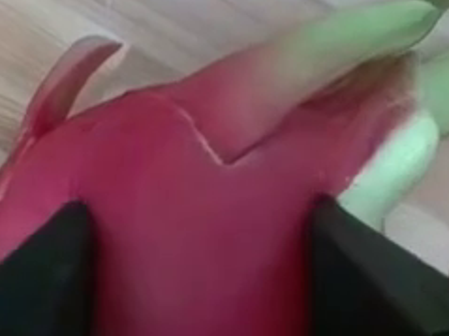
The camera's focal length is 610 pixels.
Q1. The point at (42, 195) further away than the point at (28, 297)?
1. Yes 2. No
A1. 1

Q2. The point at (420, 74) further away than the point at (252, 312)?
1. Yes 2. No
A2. 1

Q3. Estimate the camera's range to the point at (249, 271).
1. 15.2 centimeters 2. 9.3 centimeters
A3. 2

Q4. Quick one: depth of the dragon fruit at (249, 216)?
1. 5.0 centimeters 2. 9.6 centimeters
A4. 2

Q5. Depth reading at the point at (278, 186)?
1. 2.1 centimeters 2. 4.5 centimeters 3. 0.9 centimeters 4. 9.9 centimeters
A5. 4

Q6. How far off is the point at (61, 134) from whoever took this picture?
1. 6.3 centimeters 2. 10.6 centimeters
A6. 2

